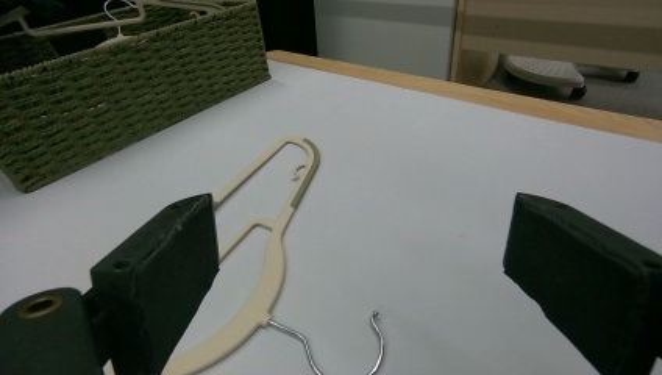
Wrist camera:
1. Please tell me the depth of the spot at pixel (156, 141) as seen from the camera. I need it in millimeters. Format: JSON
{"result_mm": 446}
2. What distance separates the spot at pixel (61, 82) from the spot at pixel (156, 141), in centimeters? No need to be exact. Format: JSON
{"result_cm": 12}
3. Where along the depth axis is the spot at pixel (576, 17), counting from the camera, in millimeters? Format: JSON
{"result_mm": 1131}
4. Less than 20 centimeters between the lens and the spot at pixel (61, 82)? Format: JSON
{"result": false}
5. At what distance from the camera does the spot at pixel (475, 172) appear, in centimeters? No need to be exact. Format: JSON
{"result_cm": 33}
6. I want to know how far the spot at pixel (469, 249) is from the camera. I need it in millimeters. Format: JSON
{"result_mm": 256}
